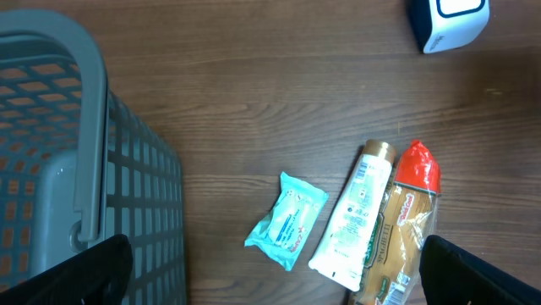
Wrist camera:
(1) Before grasping the teal packet, does the gripper need to go left? (Y/N)
Solution: N
(2) Tell me the along-axis distance from the gripper's tips to the teal packet. Give it in cm. Just the number.
Solution: 24
(3) Is the grey basket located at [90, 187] located on the left relative to the gripper in this image? (Y/N)
Solution: Y
(4) State the lateral offset of the orange-ended spaghetti pack with respect to the gripper tips. Give it in cm.
Solution: right by 19
